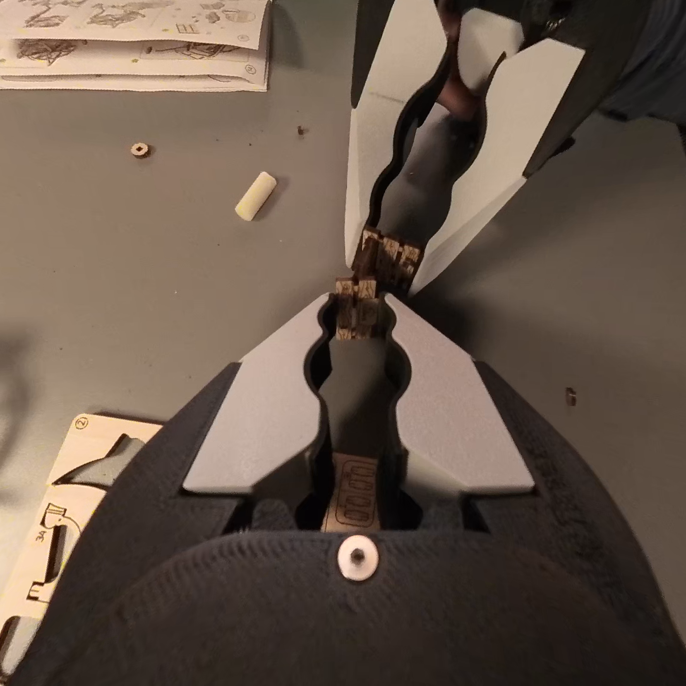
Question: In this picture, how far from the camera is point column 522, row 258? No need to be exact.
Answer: approximately 17 cm

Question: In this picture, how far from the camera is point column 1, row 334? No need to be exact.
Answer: approximately 16 cm

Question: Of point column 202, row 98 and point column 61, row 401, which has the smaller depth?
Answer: point column 61, row 401

